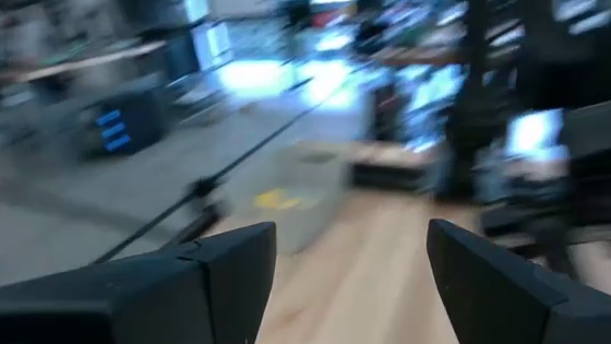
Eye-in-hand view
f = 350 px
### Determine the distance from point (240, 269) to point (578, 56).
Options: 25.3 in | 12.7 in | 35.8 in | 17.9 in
12.7 in

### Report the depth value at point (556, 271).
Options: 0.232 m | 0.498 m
0.232 m

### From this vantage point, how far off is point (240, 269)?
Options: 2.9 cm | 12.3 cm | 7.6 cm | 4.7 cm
7.6 cm

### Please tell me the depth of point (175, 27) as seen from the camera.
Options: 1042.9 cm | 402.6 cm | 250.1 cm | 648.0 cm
402.6 cm

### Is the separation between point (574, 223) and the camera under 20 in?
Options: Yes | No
Yes

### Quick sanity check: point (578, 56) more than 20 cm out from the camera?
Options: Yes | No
Yes

